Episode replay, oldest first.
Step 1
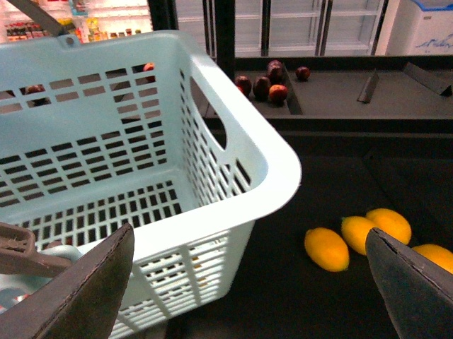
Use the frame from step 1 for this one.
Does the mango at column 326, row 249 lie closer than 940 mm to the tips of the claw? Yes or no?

Yes.

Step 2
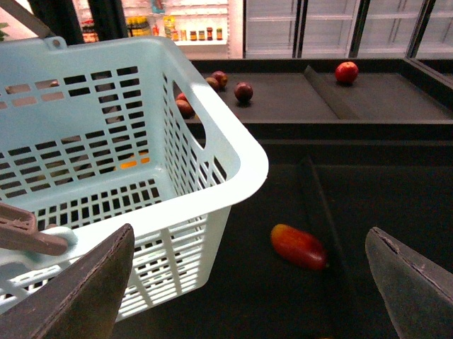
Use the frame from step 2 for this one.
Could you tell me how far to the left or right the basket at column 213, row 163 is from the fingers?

Left: 20 mm.

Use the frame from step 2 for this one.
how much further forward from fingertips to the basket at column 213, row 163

135 mm.

